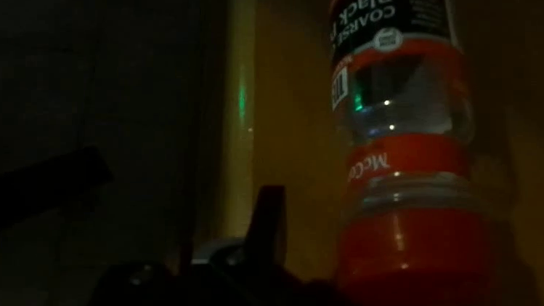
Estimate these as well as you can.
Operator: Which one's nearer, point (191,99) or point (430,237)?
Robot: Point (430,237).
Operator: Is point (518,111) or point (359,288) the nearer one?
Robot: Point (359,288).
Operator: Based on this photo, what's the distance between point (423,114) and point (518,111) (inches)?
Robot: 4.4 inches.
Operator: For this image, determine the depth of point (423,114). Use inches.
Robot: 7.1 inches.
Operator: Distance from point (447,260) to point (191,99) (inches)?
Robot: 40.6 inches.
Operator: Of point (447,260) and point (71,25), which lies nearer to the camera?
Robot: Point (447,260).
